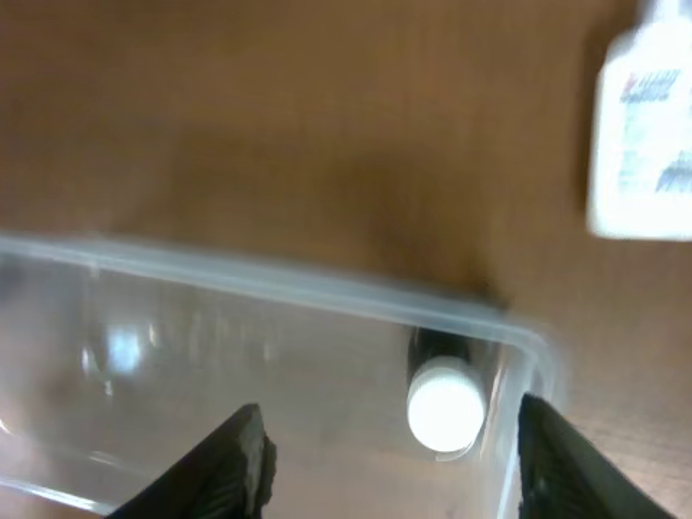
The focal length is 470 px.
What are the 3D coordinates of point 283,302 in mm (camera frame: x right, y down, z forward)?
(-41, 28, 311)

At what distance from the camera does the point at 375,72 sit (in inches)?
11.03

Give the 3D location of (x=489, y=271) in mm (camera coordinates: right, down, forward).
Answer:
(87, 7, 279)

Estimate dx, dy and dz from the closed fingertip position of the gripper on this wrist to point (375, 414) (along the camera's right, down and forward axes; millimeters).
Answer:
(15, 67, 212)

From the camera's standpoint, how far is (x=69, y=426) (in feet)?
1.19

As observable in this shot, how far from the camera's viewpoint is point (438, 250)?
28.4 cm

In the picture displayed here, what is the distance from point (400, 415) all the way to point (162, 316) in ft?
0.58

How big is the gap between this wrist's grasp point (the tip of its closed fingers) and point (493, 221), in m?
0.21

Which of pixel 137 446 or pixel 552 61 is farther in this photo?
pixel 137 446

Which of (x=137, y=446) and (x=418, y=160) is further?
(x=137, y=446)

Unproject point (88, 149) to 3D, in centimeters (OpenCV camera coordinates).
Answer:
(-17.6, -7.6, 33.0)

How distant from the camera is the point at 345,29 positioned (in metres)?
0.28

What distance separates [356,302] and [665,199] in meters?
0.18

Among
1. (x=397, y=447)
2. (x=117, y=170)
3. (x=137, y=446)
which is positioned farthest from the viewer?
(x=137, y=446)

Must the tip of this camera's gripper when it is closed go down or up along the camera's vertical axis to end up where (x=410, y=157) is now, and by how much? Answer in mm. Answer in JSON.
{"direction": "up", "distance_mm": 96}

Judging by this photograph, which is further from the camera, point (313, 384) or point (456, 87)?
point (313, 384)

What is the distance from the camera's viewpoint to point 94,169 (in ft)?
1.09

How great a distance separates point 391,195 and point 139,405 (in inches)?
9.36

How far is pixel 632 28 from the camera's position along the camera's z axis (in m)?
0.25

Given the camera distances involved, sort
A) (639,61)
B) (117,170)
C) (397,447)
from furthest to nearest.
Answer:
(117,170), (397,447), (639,61)

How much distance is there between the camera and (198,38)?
0.30 meters

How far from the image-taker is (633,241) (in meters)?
0.26

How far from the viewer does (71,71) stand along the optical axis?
0.33m

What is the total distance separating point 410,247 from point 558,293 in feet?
0.30

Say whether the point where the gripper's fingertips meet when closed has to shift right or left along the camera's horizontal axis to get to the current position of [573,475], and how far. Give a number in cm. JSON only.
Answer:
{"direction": "right", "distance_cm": 2.8}

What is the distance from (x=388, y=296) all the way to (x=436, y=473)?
12.2 cm

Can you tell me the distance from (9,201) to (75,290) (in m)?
0.08
